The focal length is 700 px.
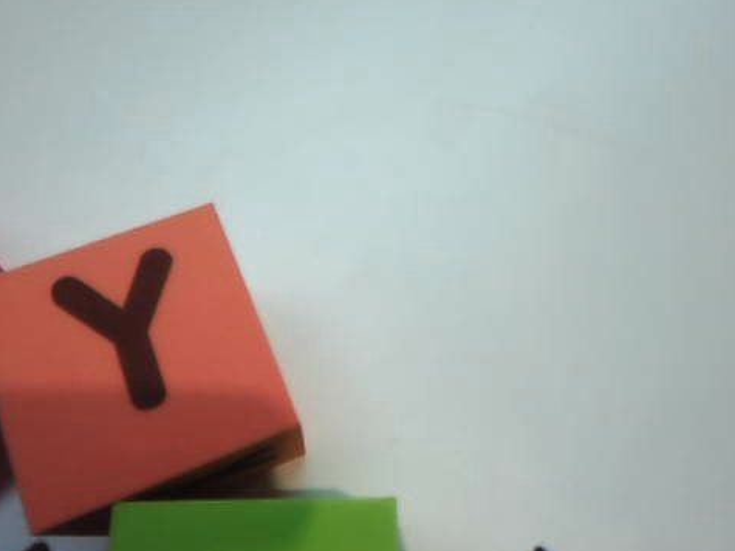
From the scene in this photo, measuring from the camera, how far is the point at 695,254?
0.203 meters

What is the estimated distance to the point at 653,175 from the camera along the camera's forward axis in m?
0.211

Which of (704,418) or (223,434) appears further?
(704,418)

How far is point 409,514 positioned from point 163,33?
159mm

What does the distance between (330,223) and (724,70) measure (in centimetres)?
13.5

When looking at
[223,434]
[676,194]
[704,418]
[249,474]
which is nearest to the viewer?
[223,434]

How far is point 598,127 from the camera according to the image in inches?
8.49

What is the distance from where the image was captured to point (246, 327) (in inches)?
5.35

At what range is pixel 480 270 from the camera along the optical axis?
0.197 meters

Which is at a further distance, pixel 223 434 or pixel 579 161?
pixel 579 161

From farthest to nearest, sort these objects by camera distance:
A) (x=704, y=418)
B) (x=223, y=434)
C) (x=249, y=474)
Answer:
1. (x=704, y=418)
2. (x=249, y=474)
3. (x=223, y=434)

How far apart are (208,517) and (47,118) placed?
5.41 inches

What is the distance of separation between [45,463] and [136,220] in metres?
0.087

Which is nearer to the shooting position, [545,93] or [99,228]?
[99,228]

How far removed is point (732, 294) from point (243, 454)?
5.67 inches

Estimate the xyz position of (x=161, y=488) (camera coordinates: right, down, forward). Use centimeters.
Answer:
(-3.8, 4.0, 13.0)

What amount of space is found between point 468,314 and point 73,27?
5.83 inches

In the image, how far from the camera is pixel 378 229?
0.654 feet

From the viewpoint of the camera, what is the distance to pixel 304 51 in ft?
0.717

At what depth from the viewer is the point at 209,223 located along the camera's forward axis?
0.143 metres

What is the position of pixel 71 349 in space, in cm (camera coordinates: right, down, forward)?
(-5.6, 1.4, 13.2)

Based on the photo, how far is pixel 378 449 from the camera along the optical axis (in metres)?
0.178

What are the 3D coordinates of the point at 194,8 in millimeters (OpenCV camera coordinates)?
(-54, -83, 222)
